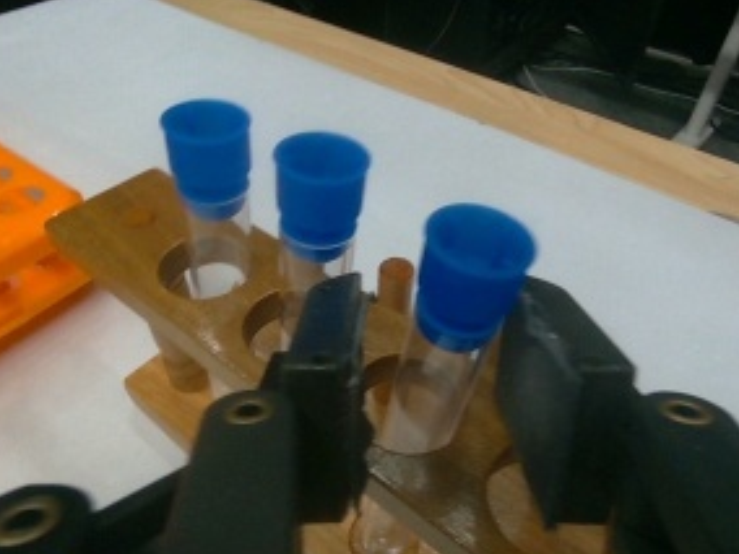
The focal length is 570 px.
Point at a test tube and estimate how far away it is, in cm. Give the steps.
Position in the image: (321, 159)
Edges: (280, 241), (353, 238)
Size in pixels = √((353 − 280)² + (241 − 238)²) = 73 px
Real size ≈ 1.3 cm
Distance = focal length × real size / size in pixels = 570 × 1.3 / 73 = 10.2 cm
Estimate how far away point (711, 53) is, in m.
1.842
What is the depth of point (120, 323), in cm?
23.3
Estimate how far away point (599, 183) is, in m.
0.309
